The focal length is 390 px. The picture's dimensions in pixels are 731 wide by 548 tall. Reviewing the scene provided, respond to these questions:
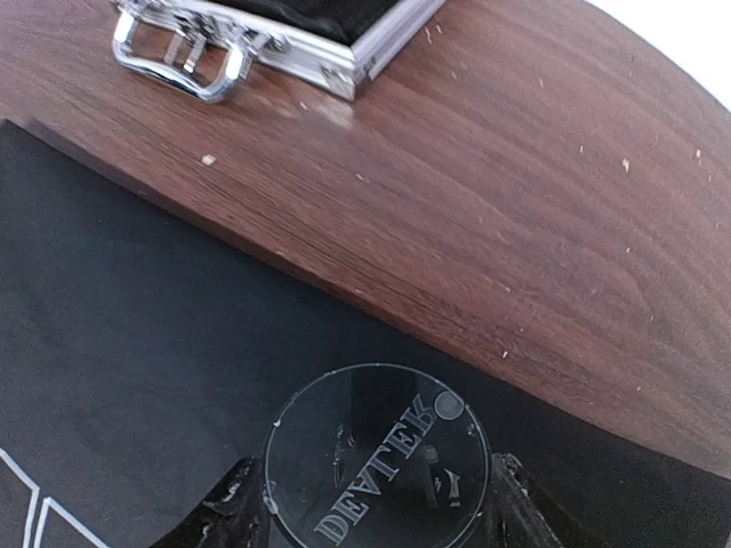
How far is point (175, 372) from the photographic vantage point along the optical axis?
0.138 meters

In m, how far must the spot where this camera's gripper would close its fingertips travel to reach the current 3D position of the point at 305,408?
0.027

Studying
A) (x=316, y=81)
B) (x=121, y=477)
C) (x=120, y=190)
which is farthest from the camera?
(x=316, y=81)

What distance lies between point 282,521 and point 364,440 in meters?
0.030

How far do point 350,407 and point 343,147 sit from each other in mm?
119

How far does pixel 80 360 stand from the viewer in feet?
0.439

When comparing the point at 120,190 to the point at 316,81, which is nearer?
the point at 120,190

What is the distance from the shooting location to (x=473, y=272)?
0.161 meters

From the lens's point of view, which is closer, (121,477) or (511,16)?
(121,477)

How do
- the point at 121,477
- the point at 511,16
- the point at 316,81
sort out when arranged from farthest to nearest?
1. the point at 511,16
2. the point at 316,81
3. the point at 121,477

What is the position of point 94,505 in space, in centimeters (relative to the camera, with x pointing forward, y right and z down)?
(11.8, -12.2, 10.3)

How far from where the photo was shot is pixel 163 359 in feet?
0.454

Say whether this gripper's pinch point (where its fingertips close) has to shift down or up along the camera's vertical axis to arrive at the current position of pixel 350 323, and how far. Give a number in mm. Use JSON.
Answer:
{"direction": "up", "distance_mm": 34}

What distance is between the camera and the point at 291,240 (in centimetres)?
16.0

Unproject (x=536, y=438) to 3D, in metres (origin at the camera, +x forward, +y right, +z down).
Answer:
(0.139, 0.068, 0.069)

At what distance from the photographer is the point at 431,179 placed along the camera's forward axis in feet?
0.562

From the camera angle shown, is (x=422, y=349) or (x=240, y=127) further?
(x=240, y=127)

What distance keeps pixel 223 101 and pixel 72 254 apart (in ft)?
0.350

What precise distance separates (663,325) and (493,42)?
0.188m

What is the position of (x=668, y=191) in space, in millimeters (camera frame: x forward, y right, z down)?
(182, 179, -48)

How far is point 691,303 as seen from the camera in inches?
6.47

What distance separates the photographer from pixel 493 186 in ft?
0.567

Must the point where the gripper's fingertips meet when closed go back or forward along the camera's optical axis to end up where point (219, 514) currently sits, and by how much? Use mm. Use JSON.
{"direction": "back", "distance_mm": 28}

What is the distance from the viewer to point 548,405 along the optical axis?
0.145 m

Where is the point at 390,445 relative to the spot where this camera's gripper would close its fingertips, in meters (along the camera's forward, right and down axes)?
(0.001, 0.003, -0.009)

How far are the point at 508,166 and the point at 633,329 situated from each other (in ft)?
0.334

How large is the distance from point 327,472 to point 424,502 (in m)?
0.026
